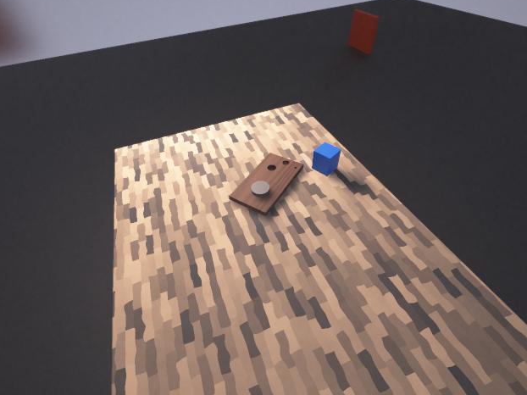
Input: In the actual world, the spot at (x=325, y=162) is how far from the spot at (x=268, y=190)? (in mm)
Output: 144 mm
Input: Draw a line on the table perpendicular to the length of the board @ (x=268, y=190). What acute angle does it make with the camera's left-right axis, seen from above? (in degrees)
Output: 35°
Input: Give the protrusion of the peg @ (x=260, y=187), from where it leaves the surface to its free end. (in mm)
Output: 9 mm
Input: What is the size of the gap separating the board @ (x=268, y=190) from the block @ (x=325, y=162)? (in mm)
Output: 19 mm
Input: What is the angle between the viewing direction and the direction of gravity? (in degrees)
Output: 42°
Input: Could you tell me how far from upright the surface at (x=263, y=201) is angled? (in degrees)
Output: 89°
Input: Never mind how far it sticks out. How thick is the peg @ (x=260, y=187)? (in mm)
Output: 40 mm
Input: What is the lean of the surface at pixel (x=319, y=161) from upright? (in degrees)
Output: 0°
